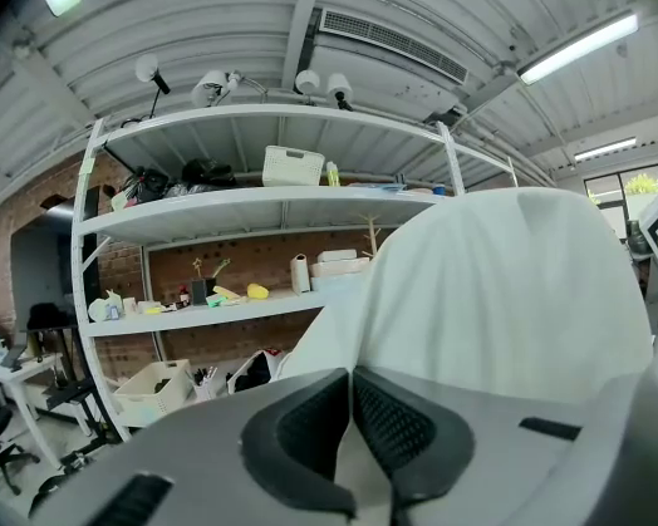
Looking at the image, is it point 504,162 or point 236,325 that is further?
point 504,162

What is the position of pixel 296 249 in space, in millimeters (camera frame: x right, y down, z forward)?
(-225, -98, 1330)

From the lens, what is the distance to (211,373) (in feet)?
2.238

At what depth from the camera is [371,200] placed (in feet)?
2.647

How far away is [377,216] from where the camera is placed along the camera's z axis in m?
1.187

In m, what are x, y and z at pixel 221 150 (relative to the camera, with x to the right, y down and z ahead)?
(-0.607, -0.635, 0.927)

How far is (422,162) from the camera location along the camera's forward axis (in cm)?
128.0

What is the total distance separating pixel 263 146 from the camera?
976mm

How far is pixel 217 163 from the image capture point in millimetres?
641

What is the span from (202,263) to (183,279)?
174 millimetres

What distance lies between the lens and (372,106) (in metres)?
1.419

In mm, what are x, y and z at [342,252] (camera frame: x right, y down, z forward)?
(56, -43, 806)

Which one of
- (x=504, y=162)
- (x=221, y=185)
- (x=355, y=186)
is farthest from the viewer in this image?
(x=504, y=162)

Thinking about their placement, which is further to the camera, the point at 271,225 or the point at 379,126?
the point at 271,225

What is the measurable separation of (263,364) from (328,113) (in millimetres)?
1186

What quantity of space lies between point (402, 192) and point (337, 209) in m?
0.332

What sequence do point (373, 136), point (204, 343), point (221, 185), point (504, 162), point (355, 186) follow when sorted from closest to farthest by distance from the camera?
point (221, 185), point (355, 186), point (373, 136), point (204, 343), point (504, 162)

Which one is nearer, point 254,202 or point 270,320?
point 254,202

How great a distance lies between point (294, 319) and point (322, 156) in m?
1.037

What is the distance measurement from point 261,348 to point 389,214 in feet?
4.097

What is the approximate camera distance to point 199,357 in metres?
1.112

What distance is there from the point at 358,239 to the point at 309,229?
39.3 centimetres

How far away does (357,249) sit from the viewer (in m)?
1.454
